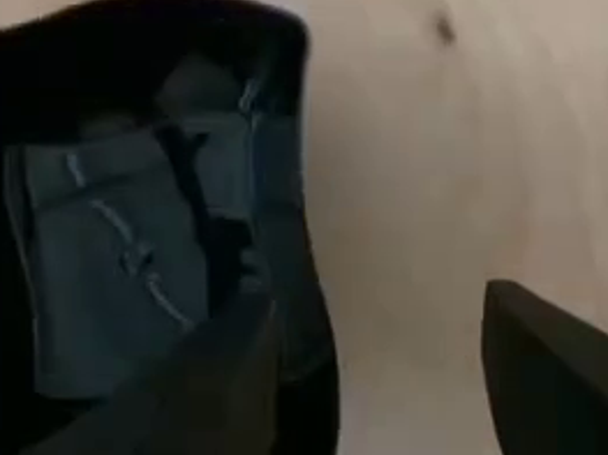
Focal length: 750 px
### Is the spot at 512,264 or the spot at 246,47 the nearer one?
The spot at 246,47.

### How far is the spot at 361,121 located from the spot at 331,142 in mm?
7 millimeters.

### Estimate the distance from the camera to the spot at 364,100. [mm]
147 millimeters.

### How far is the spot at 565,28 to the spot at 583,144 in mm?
22 millimeters.

